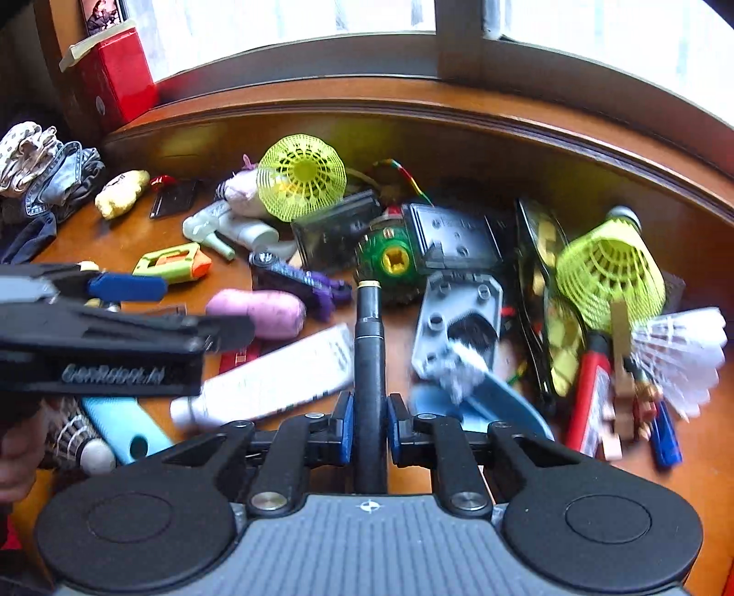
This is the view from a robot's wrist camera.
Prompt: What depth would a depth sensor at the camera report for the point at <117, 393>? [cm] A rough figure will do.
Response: 8 cm.

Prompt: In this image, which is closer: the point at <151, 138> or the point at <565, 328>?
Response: The point at <565, 328>.

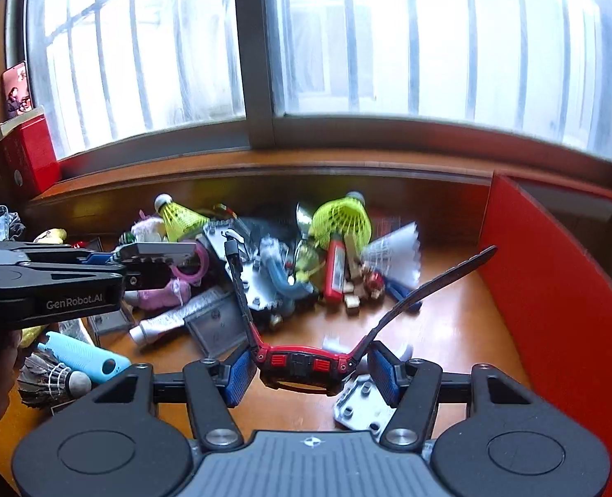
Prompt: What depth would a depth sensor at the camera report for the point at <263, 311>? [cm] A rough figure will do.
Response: 27 cm.

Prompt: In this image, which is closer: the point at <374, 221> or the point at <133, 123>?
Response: The point at <374, 221>.

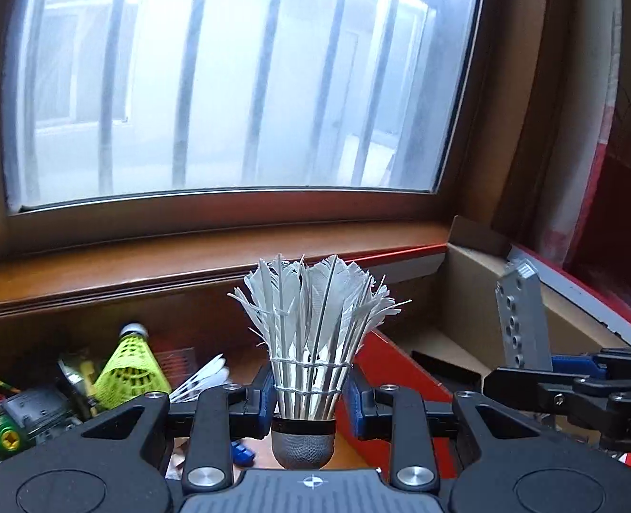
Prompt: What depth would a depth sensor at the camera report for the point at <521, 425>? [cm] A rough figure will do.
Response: 7 cm.

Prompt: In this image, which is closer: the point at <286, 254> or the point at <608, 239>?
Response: The point at <286, 254>.

